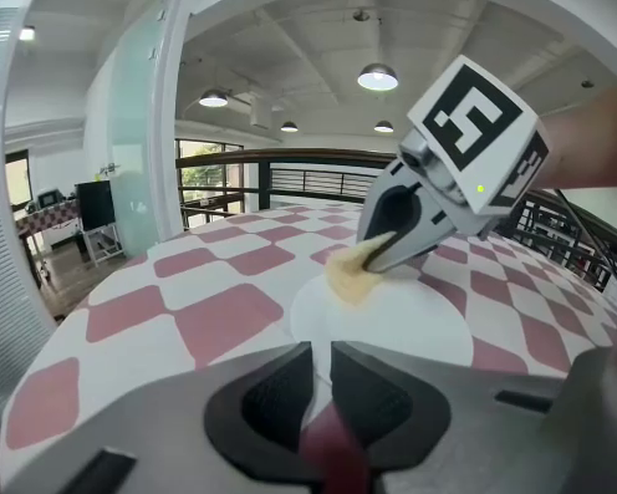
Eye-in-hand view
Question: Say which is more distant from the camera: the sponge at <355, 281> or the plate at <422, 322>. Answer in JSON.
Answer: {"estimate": "sponge"}

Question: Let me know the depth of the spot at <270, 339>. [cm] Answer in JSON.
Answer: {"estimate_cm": 13.4}

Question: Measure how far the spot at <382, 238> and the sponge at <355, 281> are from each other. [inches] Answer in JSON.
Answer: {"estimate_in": 2.1}

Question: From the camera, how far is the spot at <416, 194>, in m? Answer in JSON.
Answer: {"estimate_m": 0.150}

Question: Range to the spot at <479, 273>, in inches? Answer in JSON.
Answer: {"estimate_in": 9.1}

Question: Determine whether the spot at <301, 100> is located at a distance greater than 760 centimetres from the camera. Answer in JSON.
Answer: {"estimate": false}

